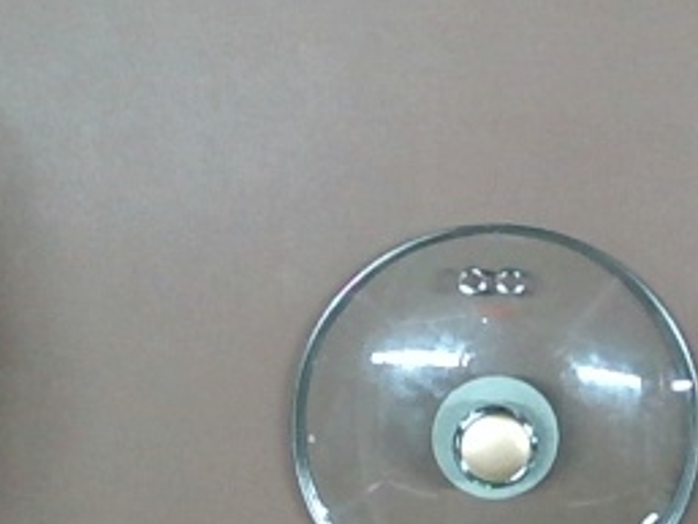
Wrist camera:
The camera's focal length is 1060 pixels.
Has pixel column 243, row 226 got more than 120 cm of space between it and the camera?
No.

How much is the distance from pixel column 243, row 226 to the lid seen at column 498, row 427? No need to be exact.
About 19 cm, straight-line.

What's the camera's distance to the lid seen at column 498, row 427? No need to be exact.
Depth: 56 cm.

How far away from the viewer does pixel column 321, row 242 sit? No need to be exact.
The depth is 62 cm.

